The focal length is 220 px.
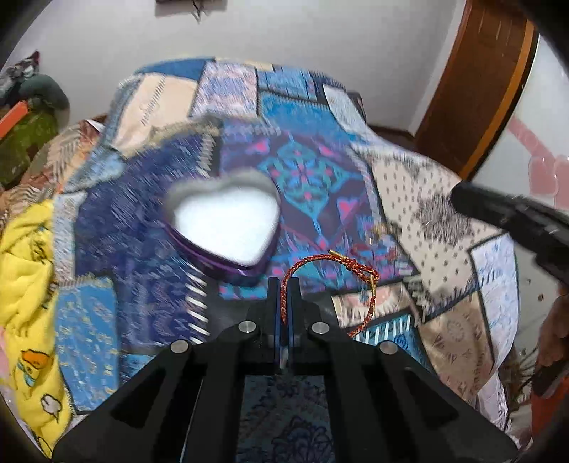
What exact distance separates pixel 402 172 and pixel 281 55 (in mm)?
1288

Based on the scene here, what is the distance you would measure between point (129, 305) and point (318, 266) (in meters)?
0.165

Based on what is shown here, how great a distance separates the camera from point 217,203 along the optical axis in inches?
7.09

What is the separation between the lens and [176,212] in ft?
0.552

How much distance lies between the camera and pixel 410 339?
15.5 cm

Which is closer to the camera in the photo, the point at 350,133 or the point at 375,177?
the point at 375,177

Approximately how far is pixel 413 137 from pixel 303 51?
4.741 ft

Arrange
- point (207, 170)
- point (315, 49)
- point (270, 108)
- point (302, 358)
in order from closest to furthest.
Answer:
point (302, 358), point (207, 170), point (270, 108), point (315, 49)

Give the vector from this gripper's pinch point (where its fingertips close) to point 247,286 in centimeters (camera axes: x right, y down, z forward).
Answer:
(-2.9, 0.9, 3.0)

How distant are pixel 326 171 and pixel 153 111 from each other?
432 mm

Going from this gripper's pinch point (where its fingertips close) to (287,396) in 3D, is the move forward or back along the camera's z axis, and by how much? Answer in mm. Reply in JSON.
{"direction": "back", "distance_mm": 20}

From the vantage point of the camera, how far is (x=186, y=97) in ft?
1.466

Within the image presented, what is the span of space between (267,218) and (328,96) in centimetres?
64.2

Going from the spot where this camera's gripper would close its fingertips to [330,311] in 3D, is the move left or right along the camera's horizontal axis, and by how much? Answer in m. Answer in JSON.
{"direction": "right", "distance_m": 0.035}

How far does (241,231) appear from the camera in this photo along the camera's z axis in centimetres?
16.2

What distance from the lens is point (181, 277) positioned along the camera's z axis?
155mm

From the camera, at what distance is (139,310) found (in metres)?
0.136

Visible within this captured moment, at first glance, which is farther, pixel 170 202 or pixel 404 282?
pixel 404 282

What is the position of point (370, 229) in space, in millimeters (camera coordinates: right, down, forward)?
(96, 0, 237)

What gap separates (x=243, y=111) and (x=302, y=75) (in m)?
0.321

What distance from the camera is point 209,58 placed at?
1.753 ft

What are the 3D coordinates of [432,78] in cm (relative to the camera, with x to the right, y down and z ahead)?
(139.8, -143.1, 134.7)

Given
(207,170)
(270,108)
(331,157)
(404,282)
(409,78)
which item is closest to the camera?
(404,282)

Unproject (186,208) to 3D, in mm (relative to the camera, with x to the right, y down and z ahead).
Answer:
(-84, -18, 172)

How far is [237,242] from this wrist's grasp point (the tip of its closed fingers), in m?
0.048

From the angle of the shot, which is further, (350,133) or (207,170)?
(350,133)

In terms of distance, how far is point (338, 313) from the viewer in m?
0.160
